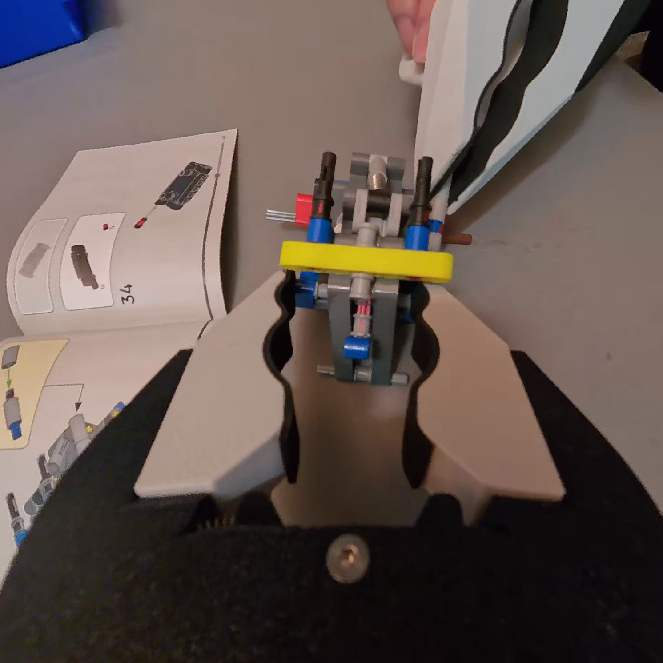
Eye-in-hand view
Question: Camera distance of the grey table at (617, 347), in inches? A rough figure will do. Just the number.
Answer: 6

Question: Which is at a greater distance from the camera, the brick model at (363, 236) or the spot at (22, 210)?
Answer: spot at (22, 210)

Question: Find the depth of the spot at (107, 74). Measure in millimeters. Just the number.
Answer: 260

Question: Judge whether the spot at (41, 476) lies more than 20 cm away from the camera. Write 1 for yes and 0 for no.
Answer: 0

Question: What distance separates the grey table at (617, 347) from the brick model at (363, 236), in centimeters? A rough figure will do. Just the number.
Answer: 13

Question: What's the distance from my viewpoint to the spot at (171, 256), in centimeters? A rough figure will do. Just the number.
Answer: 18

